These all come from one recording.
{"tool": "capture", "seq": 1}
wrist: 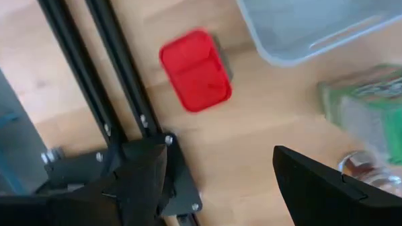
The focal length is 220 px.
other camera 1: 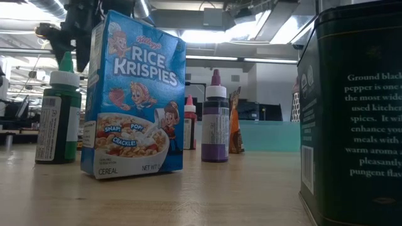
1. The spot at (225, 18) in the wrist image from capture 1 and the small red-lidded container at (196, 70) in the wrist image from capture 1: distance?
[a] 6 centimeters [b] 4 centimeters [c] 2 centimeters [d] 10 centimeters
[d] 10 centimeters
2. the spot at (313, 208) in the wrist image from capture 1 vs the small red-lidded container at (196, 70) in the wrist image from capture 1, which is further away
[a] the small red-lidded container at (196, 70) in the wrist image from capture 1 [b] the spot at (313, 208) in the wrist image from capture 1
[a] the small red-lidded container at (196, 70) in the wrist image from capture 1
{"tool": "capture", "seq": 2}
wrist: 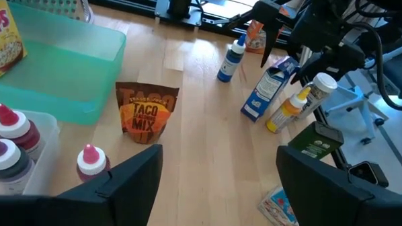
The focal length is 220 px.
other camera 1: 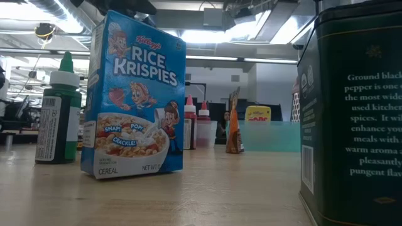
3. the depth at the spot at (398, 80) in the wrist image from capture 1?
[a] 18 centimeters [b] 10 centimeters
[a] 18 centimeters
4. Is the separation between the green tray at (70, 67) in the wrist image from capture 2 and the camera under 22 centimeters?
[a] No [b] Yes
[a] No
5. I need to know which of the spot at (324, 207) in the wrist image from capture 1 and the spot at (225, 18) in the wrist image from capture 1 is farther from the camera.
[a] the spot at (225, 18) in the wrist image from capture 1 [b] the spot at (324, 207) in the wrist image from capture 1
[a] the spot at (225, 18) in the wrist image from capture 1
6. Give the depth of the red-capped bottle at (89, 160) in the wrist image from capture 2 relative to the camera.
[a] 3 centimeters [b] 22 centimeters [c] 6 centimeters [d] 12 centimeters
[b] 22 centimeters
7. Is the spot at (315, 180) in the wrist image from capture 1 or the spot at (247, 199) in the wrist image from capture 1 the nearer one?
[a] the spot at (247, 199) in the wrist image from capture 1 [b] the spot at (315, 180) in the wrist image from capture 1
[b] the spot at (315, 180) in the wrist image from capture 1
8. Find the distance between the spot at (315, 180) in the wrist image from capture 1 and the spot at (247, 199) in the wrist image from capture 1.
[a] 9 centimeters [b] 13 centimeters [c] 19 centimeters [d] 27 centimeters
[d] 27 centimeters
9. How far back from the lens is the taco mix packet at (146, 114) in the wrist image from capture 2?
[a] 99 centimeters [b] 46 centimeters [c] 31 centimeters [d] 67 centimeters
[c] 31 centimeters
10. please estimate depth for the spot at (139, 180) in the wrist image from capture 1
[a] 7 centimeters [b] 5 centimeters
[a] 7 centimeters
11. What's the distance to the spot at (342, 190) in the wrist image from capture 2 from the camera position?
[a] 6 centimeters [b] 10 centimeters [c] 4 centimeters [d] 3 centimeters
[a] 6 centimeters
